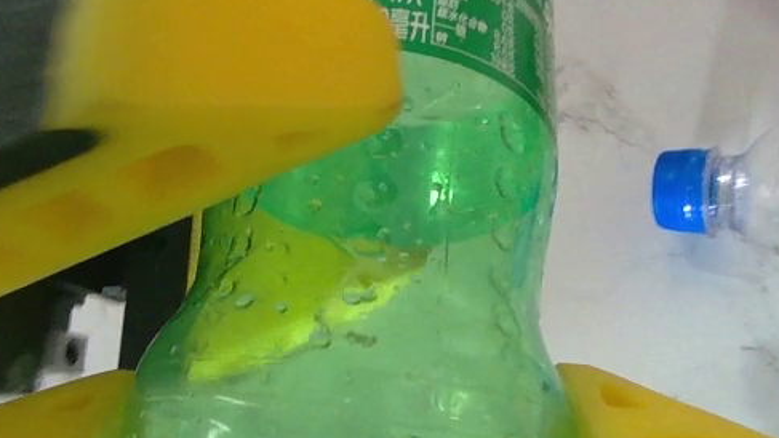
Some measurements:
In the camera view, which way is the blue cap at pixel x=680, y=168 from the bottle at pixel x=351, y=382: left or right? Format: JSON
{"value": "right"}
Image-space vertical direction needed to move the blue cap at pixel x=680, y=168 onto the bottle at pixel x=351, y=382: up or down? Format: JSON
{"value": "down"}
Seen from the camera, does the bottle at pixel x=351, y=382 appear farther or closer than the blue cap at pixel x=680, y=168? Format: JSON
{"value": "closer"}
